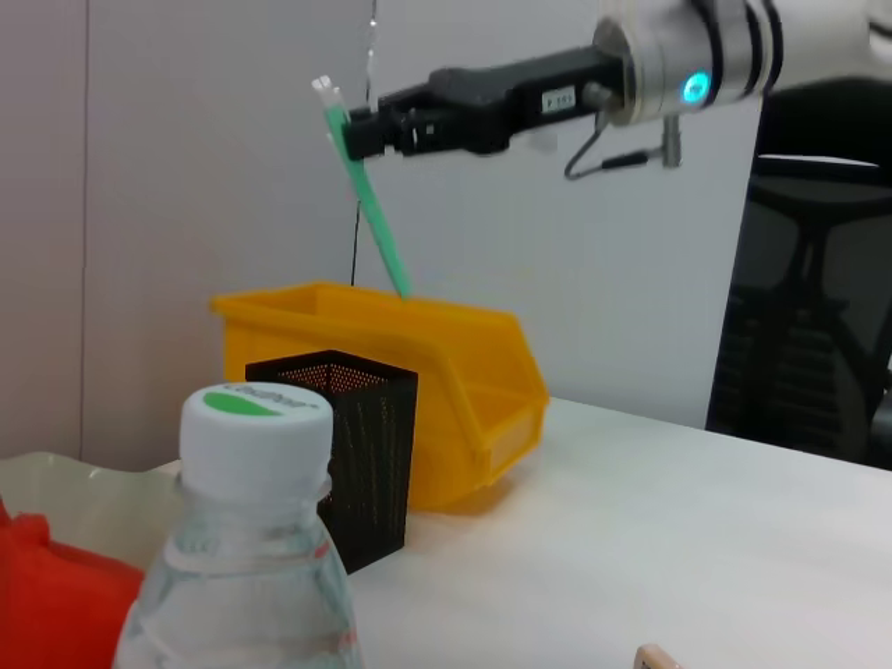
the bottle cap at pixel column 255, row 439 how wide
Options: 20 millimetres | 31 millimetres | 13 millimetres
31 millimetres
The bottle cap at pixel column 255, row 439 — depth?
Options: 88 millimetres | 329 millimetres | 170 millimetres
170 millimetres
